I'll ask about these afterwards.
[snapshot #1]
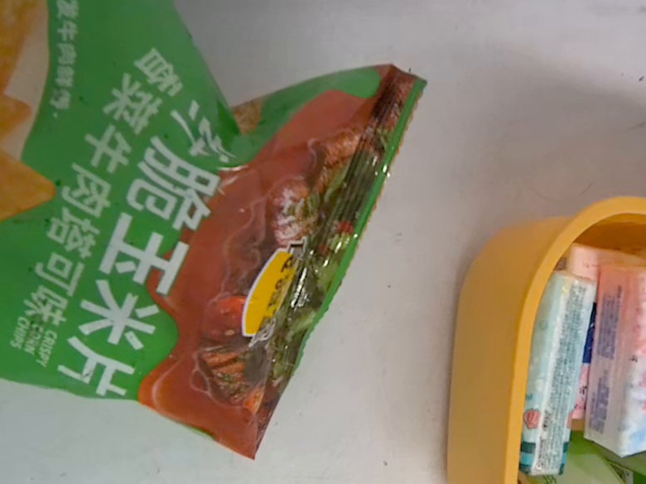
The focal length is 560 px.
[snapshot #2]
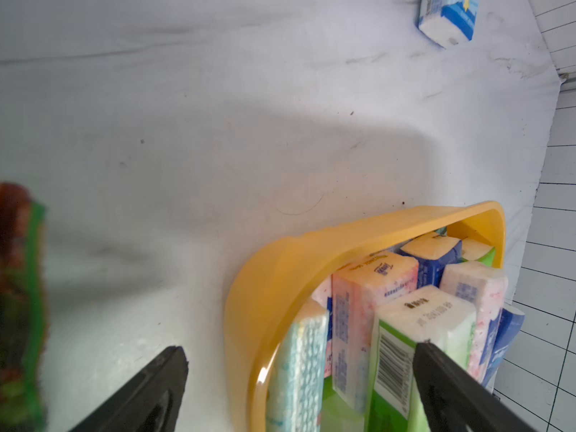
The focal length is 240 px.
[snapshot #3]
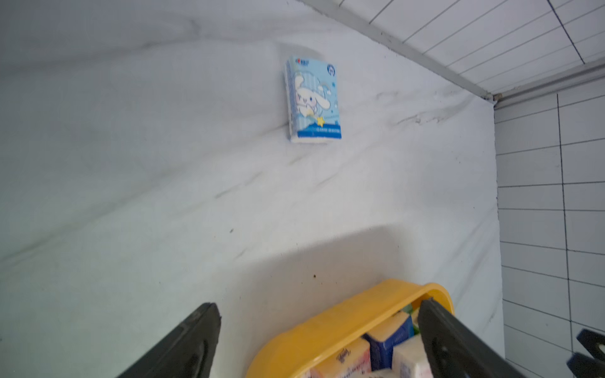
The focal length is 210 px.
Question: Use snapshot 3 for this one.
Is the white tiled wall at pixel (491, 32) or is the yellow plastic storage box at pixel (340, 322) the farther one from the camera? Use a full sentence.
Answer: Of the white tiled wall at pixel (491, 32) and the yellow plastic storage box at pixel (340, 322), the one with the larger depth is the white tiled wall.

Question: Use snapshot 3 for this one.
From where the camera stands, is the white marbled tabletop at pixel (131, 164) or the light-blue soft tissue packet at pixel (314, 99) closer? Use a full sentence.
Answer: Comparing the white marbled tabletop at pixel (131, 164) with the light-blue soft tissue packet at pixel (314, 99), the nearer to the camera is the white marbled tabletop.

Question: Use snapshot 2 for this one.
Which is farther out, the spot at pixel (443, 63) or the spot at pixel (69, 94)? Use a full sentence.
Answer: Ranking the spot at pixel (443, 63) and the spot at pixel (69, 94) by depth, the farther comes out as the spot at pixel (443, 63).

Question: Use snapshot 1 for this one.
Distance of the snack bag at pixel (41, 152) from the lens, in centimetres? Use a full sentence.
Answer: The camera is separated from the snack bag at pixel (41, 152) by 14.4 cm.

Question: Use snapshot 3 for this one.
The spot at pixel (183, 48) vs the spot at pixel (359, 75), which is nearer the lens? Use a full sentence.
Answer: Of the spot at pixel (183, 48) and the spot at pixel (359, 75), the shallower in depth is the spot at pixel (183, 48).

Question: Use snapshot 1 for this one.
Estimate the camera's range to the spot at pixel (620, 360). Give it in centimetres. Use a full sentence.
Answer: The camera sees the spot at pixel (620, 360) at a depth of 21.0 cm.

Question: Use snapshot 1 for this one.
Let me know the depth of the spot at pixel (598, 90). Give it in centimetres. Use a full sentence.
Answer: The range from the camera to the spot at pixel (598, 90) is 25.7 cm.

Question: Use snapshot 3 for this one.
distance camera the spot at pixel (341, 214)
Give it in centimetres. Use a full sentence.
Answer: Relative to the camera, the spot at pixel (341, 214) sits at a depth of 24.5 cm.

